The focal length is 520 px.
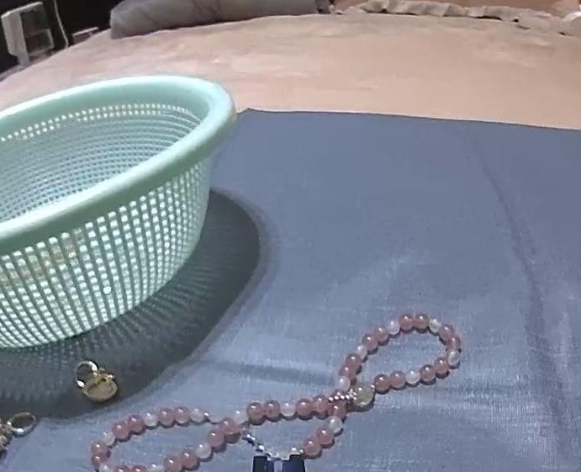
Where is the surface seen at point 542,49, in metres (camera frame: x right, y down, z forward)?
(0.428, -0.341, 0.781)

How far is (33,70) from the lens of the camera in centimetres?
113.0

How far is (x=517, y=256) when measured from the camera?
0.811ft

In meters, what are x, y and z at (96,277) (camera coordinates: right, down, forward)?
(-0.078, 0.015, 0.198)

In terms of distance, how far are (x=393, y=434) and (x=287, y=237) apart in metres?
0.135

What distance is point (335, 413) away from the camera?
17.7 cm

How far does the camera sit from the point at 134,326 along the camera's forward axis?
230 mm

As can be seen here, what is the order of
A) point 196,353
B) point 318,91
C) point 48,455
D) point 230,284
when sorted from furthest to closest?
1. point 318,91
2. point 230,284
3. point 196,353
4. point 48,455

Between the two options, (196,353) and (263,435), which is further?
(196,353)

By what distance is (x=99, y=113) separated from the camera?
0.324 meters

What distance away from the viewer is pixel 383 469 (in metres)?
0.155

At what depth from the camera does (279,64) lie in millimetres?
682

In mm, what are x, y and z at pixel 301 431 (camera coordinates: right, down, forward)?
(4, 68, 172)

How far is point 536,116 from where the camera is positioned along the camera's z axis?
1.453 ft

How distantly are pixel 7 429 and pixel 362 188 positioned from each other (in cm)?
23.9

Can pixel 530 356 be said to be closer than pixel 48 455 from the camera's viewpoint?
No

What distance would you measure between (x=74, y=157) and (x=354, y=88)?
305 mm

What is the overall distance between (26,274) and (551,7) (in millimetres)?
1352

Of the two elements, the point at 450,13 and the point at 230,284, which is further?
the point at 450,13

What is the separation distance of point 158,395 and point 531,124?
0.387 metres

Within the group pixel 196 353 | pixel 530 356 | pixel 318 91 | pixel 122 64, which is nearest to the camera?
pixel 530 356

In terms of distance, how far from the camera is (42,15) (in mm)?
1644

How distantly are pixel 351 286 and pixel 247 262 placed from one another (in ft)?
0.185
